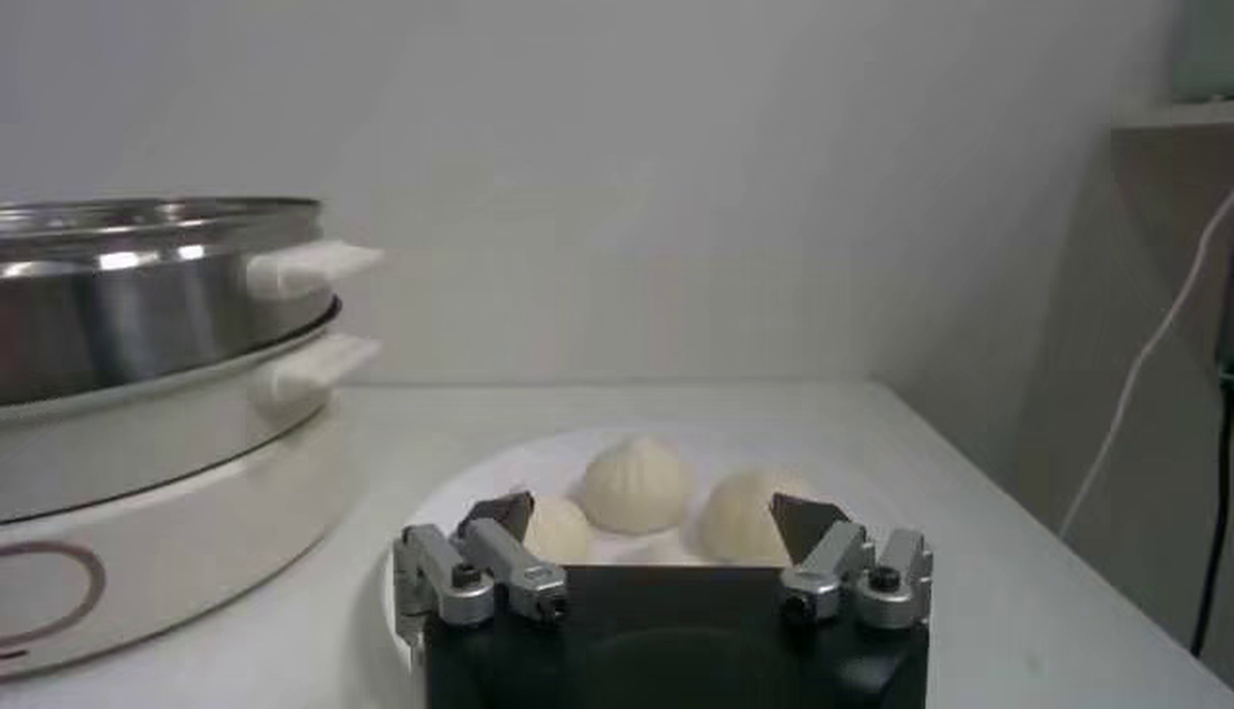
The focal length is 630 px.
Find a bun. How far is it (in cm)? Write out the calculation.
Location: (635, 482)
Edge pixels: (612, 448), (660, 531)
Apparent span = √((660 - 612)² + (531 - 448)²) = 96 px
Real span ≈ 6.6 cm
Depth = focal length × real span / apparent span = 630 × 6.6 / 96 = 43.3 cm
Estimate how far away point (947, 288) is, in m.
0.685
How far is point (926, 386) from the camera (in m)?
0.722
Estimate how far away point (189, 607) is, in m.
0.342
